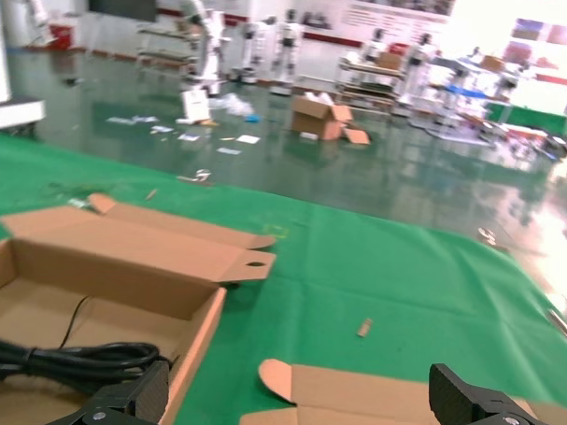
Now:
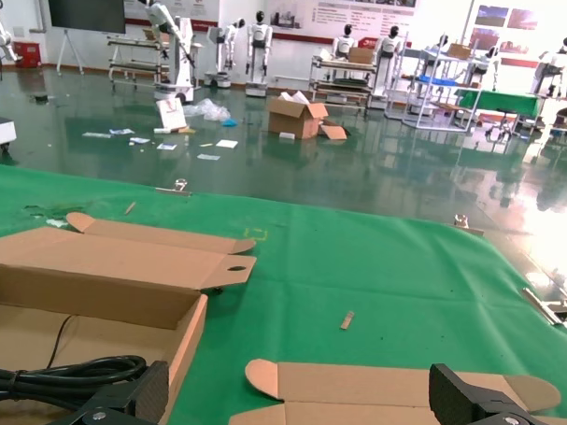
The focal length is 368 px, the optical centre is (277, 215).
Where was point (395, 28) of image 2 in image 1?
[427, 35]
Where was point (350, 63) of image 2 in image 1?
[378, 68]
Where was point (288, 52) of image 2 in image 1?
[316, 53]
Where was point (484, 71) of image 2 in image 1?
[514, 85]
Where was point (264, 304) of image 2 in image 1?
[281, 303]
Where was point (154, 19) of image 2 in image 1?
[185, 10]
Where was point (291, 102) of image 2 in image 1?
[316, 102]
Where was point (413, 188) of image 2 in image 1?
[432, 199]
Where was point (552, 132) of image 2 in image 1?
out of view
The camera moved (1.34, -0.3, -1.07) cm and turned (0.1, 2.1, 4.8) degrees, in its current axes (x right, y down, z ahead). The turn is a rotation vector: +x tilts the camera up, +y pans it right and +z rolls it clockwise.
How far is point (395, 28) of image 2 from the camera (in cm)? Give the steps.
In image 1: (427, 35)
Lens distortion: small
Corrected for the turn = (427, 35) rotated by (-0.1, -2.1, -4.8) degrees = (396, 27)
Shift in x = 396 - 395 = 1 px, too small to triangulate
Depth by eye ~ 504.7 cm
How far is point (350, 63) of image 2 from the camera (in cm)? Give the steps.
In image 1: (378, 68)
Lens distortion: small
Corrected for the turn = (378, 68) rotated by (-0.1, -2.1, -4.8) degrees = (351, 63)
Shift in x = 351 - 350 = 1 px, too small to triangulate
Depth by eye ~ 513.6 cm
